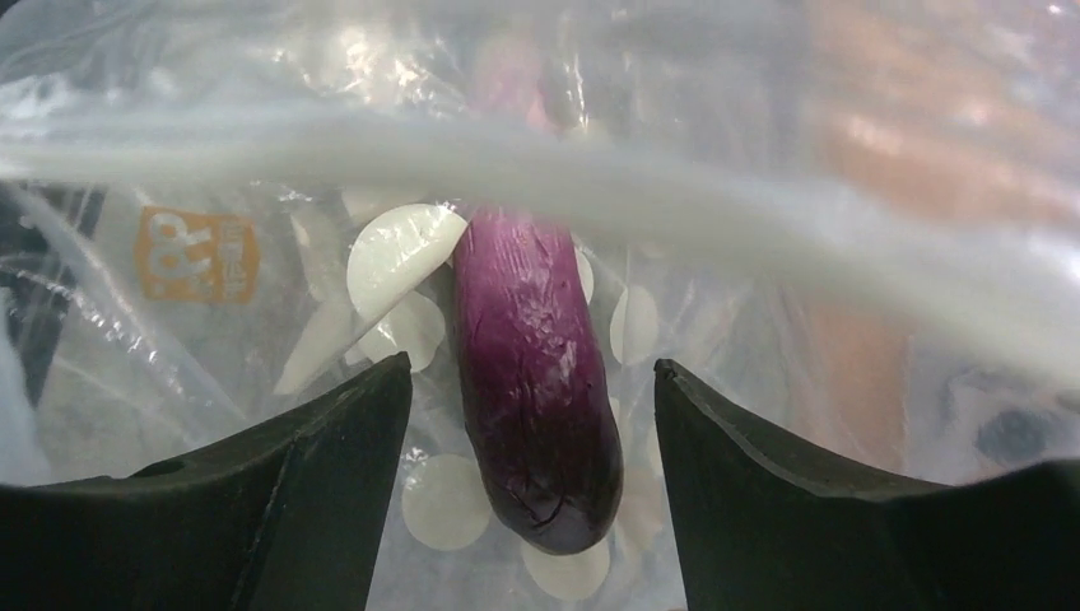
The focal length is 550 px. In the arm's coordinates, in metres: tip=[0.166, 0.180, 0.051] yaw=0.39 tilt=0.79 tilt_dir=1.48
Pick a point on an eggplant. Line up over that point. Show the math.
Eggplant: pixel (541, 432)
Going straight down, the gripper lands at: (528, 372)
Offset right in the image ≈ -0.003 m
Offset up in the image ≈ -0.011 m
Image right, in the arm's axes = (cos(yaw), sin(yaw)) = (cos(0.39), sin(0.39)) = (0.925, 0.380)
Image up, in the arm's axes = (-sin(yaw), cos(yaw)) = (-0.380, 0.925)
Move = offset right * image right + offset up * image up = -0.003 * (0.925, 0.380) + (-0.011) * (-0.380, 0.925) = (0.001, -0.011) m
Goal = tip + move = (0.166, 0.180) + (0.001, -0.011) = (0.167, 0.169) m
Length of the move = sqrt(0.001^2 + (-0.011)^2) = 0.011 m
Lined up before moving (within 0.02 m)? 0.011 < 0.02, so yes
